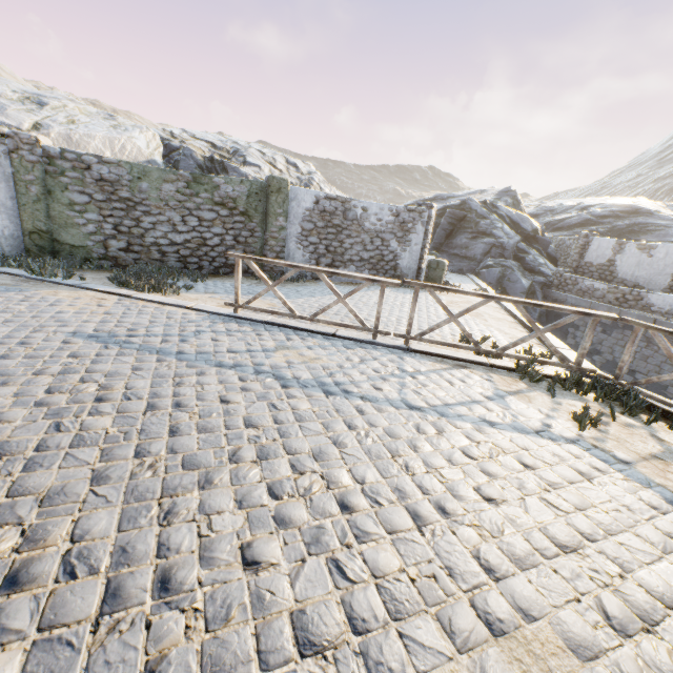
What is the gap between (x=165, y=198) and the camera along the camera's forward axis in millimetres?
9750

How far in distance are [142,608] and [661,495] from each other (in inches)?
172

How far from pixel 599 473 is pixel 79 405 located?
5.35 m

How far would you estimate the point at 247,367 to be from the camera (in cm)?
475

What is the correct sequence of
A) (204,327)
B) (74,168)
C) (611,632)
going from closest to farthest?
(611,632) → (204,327) → (74,168)

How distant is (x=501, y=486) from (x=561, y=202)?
36900 millimetres

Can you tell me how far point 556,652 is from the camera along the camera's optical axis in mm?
1847

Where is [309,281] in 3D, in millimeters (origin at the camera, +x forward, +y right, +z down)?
(11922, -950, -1956)

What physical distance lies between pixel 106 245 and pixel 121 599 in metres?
10.3

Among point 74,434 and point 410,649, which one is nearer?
point 410,649

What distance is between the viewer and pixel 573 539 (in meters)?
2.59

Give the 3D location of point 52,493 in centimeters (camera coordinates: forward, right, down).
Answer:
(241, -204, 113)

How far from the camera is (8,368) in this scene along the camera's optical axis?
394cm

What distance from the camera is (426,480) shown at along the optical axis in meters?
3.02

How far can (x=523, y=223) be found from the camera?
21.2m

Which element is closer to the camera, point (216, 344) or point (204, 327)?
point (216, 344)

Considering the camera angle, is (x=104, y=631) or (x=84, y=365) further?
(x=84, y=365)

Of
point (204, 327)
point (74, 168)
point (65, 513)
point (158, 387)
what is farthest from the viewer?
point (74, 168)

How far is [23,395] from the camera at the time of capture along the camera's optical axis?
3473 mm

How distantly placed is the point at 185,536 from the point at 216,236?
32.4 ft

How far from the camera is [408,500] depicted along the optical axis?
9.07ft

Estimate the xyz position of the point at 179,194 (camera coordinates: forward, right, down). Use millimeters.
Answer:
(9844, -4599, -4168)

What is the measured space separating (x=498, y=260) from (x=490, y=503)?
19314 mm
